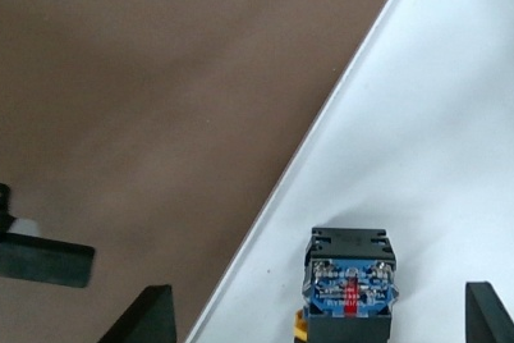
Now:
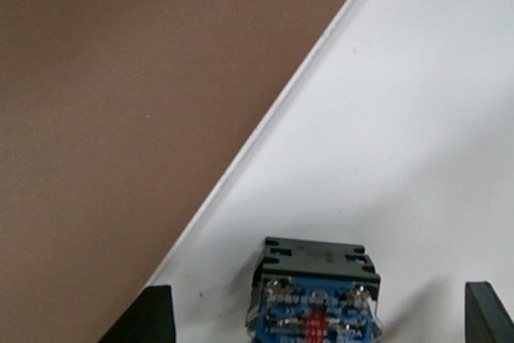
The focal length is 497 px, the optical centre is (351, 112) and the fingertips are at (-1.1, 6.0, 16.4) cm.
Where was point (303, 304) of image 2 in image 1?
[341, 278]
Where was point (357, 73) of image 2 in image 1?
[371, 106]
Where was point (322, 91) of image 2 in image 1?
[346, 123]
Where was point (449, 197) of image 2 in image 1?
[450, 190]
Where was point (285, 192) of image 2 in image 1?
[325, 198]
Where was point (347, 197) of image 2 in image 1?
[371, 197]
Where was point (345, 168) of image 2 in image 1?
[368, 176]
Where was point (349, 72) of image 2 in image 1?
[365, 106]
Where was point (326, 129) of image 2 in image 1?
[351, 150]
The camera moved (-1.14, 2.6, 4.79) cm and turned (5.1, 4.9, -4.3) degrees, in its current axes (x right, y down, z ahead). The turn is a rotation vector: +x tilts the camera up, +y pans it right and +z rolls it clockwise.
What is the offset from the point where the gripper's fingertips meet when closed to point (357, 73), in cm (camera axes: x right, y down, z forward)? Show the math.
Same point in image 1: (371, 106)
Lens distortion: small
With the camera's turn undone = (371, 106) rotated by (-5.1, -4.9, 4.3) degrees = (327, 150)
Disparity in y = 150 - 73 = 77 px
Pixels from centre = 150 - 112 = 38 px
Depth = (focal length * move down - pixels from centre * move ahead) / disparity = (497 * 2.6 - 38 * 4.79) / 77 = (1292.2 - 182.02) / 77 = 1110.18 / 77 = 14.4 cm
Right of the camera = (x - centre x) * depth / focal length = (357 - 351) * 14.4 / 497 = 0.2 cm
Down from the camera = (y - centre y) * depth / focal length = (73 - 112) * 14.4 / 497 = -1.1 cm
Offset = (right, down, depth) - fingertips = (0.2, -1.1, 14.4) - (-1.1, 6.0, 16.4) = (1.3, -7.1, -2.0) cm
Would closing now pinch that exact spot? no
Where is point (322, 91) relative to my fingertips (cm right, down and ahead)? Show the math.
Same point in image 1: (346, 123)
Lens distortion: small
With the camera's turn undone = (346, 123) rotated by (-5.1, -4.9, 4.3) degrees = (301, 166)
Disparity in y = 166 - 91 = 75 px
Pixels from centre = 166 - 112 = 54 px
Depth = (focal length * move down - pixels from centre * move ahead) / disparity = (497 * 2.6 - 54 * 4.79) / 75 = (1292.2 - 258.66) / 75 = 1033.54 / 75 = 13.8 cm
Right of the camera = (x - centre x) * depth / focal length = (322 - 351) * 13.8 / 497 = -0.8 cm
Down from the camera = (y - centre y) * depth / focal length = (91 - 112) * 13.8 / 497 = -0.6 cm
Offset = (right, down, depth) - fingertips = (-0.8, -0.6, 13.8) - (-1.1, 6.0, 16.4) = (0.3, -6.6, -2.6) cm
Would closing now pinch that exact spot? no
